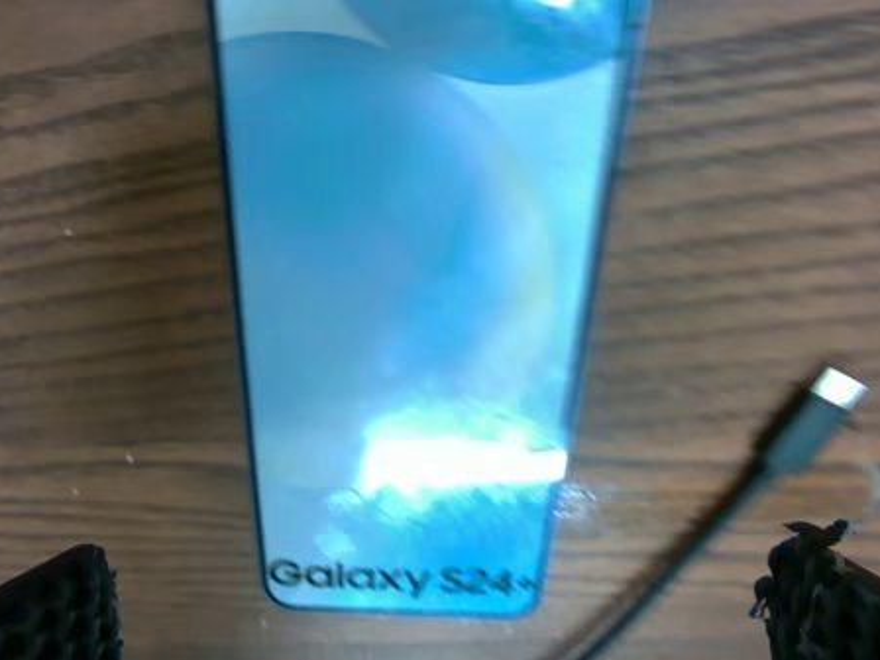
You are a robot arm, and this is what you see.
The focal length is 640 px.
In the direction the gripper is pointing, how far off is the thin blue-screened phone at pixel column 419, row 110, in centimetres? Tell me briefly. Answer: Something like 5.4 centimetres.
Up or down, in the image from the gripper's camera, to point the fingers at the thin blue-screened phone? Tell me briefly. Answer: Up.
